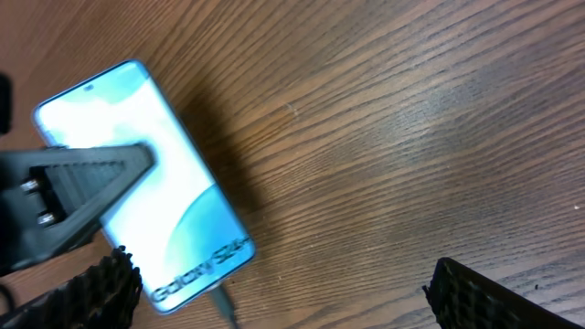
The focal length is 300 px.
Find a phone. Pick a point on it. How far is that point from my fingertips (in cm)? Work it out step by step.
Where the fingertips would meet: at (289, 272), depth ≈ 9.5 cm
Phone: at (174, 222), depth ≈ 18.9 cm
Ahead = object depth - fingertip depth = 18.9 - 9.5 = 9.4 cm
Right of the fingertips ≈ -7.4 cm
Down from the fingertips ≈ 0.3 cm
Total distance = √(ahead² + right² + down²) = √(9.4² + (-7.4)² + 0.3²) = 12.0 cm
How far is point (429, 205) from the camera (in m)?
0.19
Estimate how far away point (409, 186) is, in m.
0.19
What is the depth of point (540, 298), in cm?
16.7
